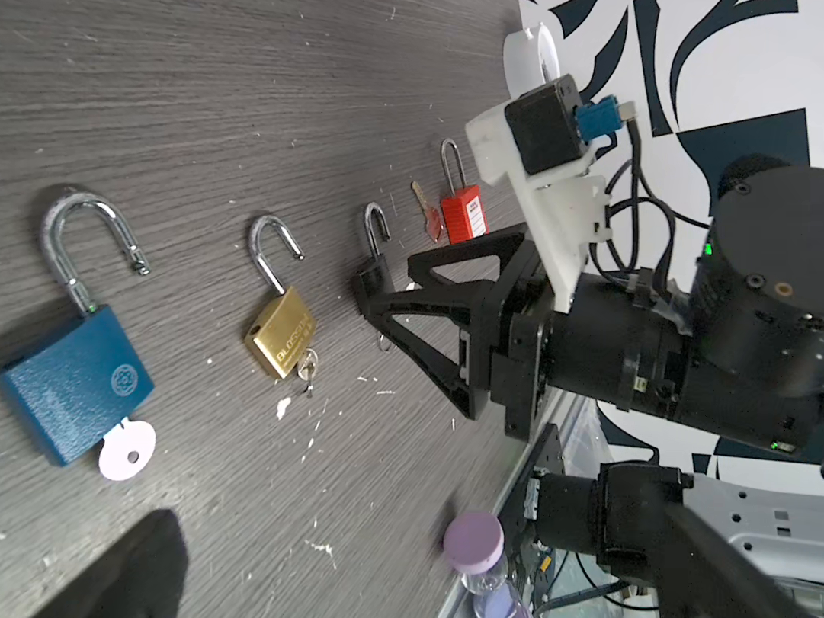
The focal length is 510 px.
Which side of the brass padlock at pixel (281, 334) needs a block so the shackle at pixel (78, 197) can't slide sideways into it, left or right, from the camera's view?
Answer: Left.
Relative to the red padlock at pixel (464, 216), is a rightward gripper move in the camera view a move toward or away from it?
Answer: Toward.
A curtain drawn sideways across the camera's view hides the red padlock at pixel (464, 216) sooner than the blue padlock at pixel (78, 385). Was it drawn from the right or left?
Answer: Right.
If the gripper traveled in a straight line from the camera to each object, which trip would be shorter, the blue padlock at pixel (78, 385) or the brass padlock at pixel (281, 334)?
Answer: The blue padlock.
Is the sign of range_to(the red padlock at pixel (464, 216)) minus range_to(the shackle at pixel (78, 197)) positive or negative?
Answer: Positive.
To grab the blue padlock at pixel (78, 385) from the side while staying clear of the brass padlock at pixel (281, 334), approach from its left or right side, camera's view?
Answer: Left.
